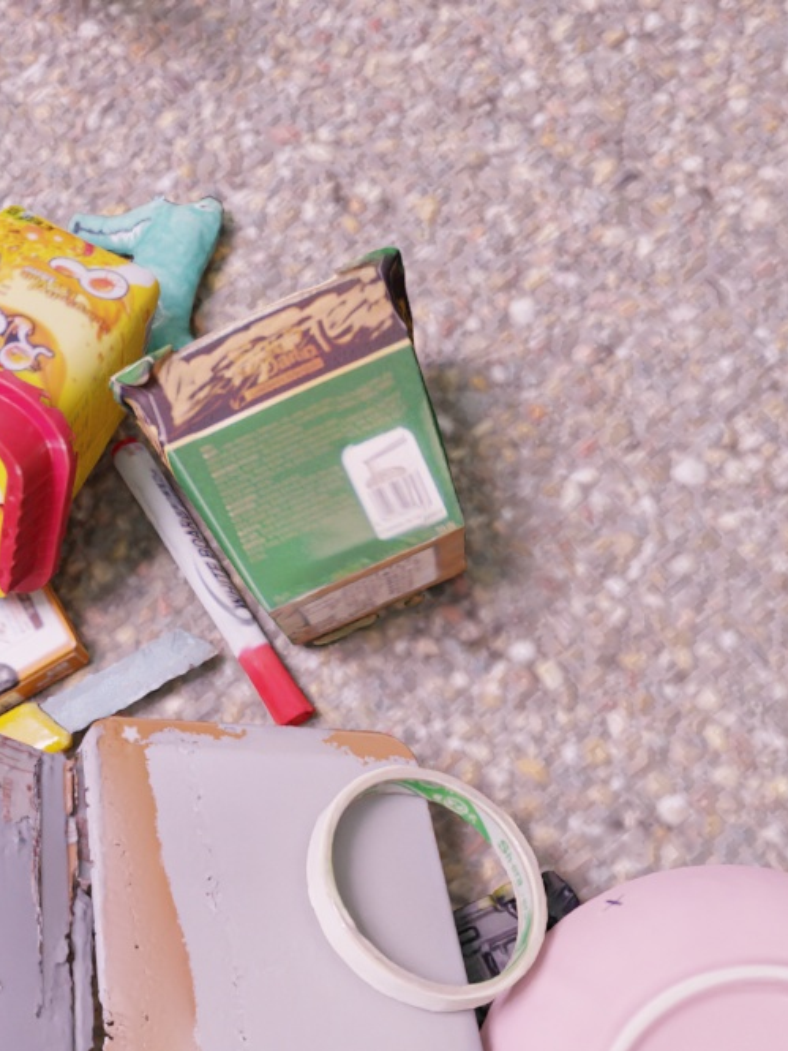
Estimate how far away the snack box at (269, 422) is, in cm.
55.8
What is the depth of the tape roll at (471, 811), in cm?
49.7
